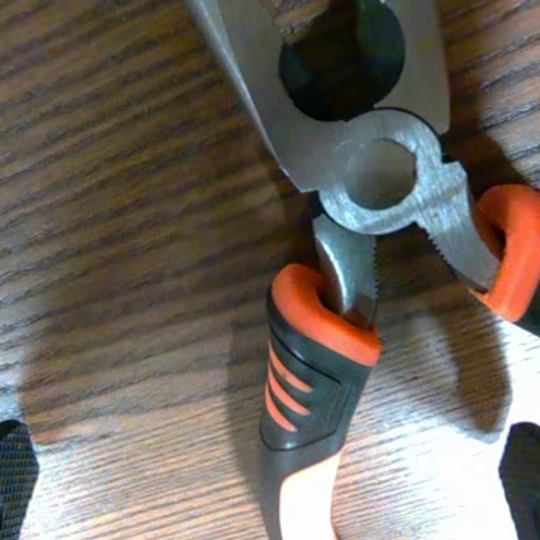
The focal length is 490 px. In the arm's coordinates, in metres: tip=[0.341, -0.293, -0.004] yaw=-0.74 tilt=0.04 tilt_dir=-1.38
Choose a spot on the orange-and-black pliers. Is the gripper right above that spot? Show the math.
Orange-and-black pliers: at (392, 195)
Where the gripper would land: (264, 446)
Gap right in the picture: about 0.016 m
Gap up in the picture: about 0.054 m
Picture right, in the arm's axes = (cos(yaw), sin(yaw)) = (cos(-0.74), sin(-0.74)) = (0.738, -0.674)
Picture up, in the arm's axes = (-sin(yaw), cos(yaw)) = (0.674, 0.738)
Move = gap right * picture right + gap up * picture up = 0.016 * (0.738, -0.674) + 0.054 * (0.674, 0.738) = (0.048, 0.029) m
New position = tip + move = (0.341, -0.293) + (0.048, 0.029) = (0.389, -0.264) m
Length of the move = sqrt(0.048^2 + 0.029^2) = 0.056 m
Lined up (within 0.02 m)? 0.056 >= 0.02, so no
